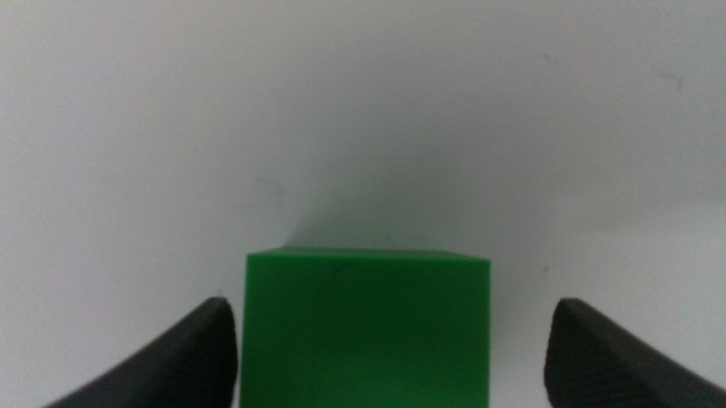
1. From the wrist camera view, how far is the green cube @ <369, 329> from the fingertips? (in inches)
0.8 inches.
